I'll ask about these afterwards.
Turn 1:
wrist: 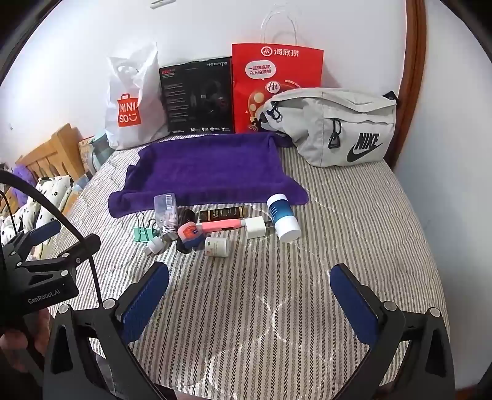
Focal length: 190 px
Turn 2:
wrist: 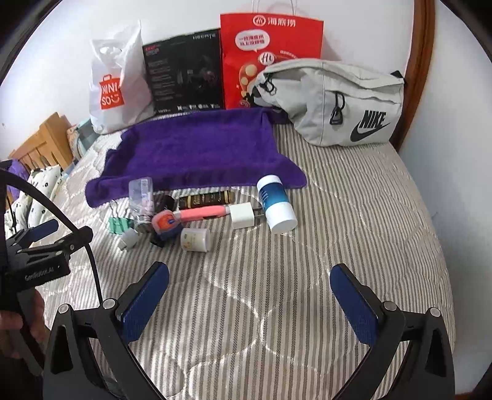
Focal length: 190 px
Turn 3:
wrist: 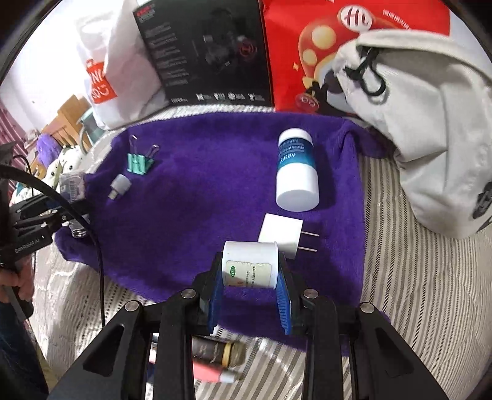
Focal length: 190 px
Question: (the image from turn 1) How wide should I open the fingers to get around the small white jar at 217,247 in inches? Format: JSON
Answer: {"estimate_in": 1.4}

